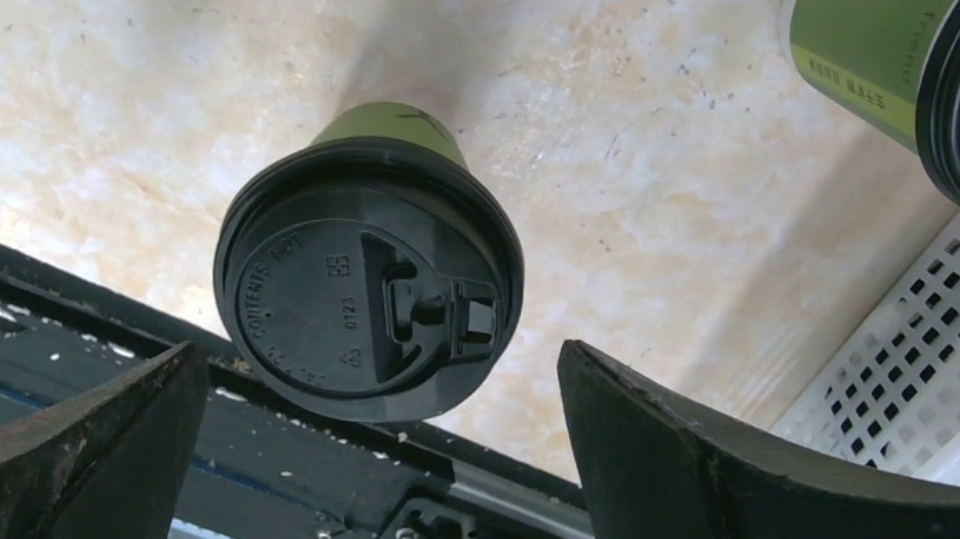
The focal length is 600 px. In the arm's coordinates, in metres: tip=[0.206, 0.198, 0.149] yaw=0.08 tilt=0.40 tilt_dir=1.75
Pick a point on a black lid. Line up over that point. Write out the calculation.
Black lid: at (370, 260)
Where the gripper would land: (386, 310)
Gap right in the image ≈ -0.004 m
Gap up in the image ≈ 0.015 m
Image right, in the arm's axes = (cos(yaw), sin(yaw)) = (cos(0.08), sin(0.08)) = (0.997, 0.080)
Image up, in the arm's axes = (-sin(yaw), cos(yaw)) = (-0.080, 0.997)
Move = gap right × image right + gap up × image up = -0.004 × (0.997, 0.080) + 0.015 × (-0.080, 0.997) = (-0.005, 0.015) m
Target = tip + move = (0.206, 0.198) + (-0.005, 0.015) = (0.201, 0.213) m
Length of the move = √((-0.005)² + 0.015²) = 0.016 m
Lined up before the move (within 0.02 m)? 0.016 < 0.02, so yes
